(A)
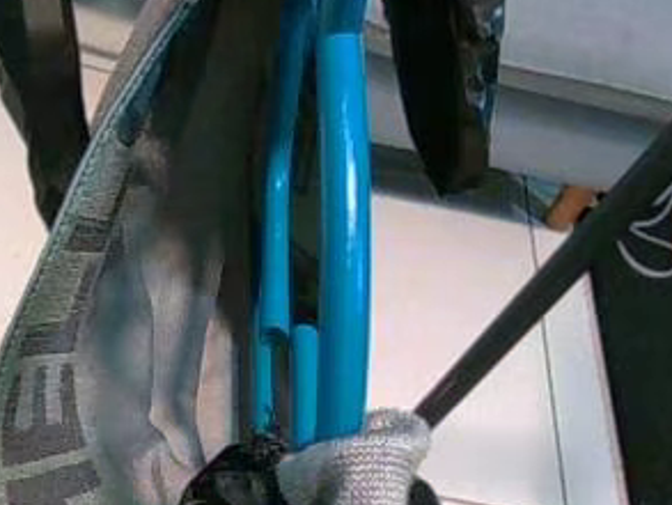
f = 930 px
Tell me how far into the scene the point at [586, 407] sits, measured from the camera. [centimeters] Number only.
114.0
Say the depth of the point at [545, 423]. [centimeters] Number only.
110.9
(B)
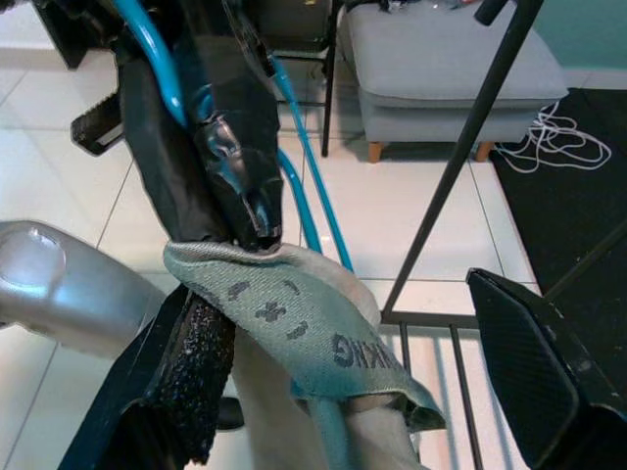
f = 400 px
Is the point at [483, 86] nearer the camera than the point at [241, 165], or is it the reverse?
point at [241, 165]
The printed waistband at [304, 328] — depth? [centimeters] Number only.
9.6
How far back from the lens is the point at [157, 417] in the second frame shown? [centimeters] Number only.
6.7
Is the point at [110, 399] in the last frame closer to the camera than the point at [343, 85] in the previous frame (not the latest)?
yes
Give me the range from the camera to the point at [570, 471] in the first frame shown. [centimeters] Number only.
107.7
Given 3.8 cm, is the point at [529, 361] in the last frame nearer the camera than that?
no
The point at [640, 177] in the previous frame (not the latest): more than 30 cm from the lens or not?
yes
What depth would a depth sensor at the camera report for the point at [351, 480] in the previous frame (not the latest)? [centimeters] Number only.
7.6
